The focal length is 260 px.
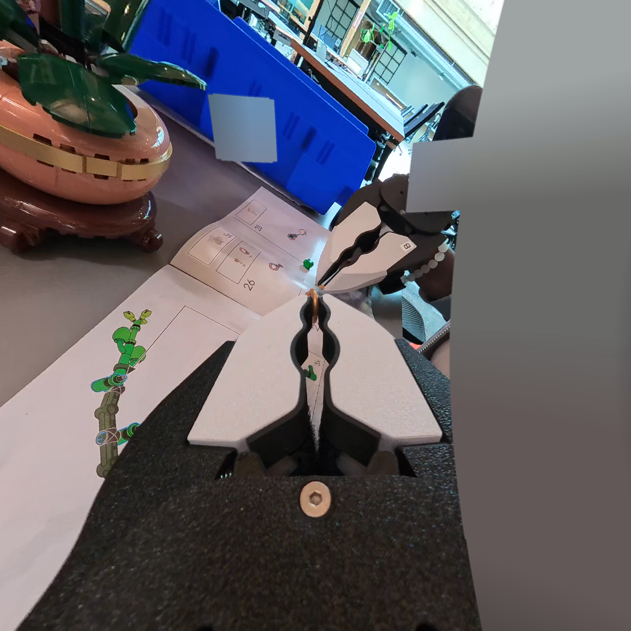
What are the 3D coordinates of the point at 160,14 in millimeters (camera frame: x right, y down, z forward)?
(-146, -283, 248)

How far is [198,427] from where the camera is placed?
2.64 inches

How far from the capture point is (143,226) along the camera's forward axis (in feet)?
0.55

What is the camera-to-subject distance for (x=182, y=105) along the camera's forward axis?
11.64 inches

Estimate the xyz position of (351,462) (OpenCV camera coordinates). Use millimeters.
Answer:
(21, 87, 157)

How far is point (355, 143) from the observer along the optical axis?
293 mm

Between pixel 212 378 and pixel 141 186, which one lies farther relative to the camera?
pixel 141 186

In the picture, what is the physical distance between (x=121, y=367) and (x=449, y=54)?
691.4 cm

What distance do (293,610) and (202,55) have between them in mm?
391

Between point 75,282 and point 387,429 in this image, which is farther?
point 75,282

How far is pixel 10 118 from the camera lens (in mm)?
100

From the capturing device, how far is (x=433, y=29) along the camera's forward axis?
4545mm

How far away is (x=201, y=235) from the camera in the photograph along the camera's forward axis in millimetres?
209

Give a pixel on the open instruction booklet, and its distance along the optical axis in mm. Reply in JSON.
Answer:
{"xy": [191, 317], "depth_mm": 167}

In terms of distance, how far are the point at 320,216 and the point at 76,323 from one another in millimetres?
308

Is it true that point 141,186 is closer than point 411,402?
No

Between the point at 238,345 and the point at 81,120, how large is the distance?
0.09 m

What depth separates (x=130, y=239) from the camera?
0.552 feet
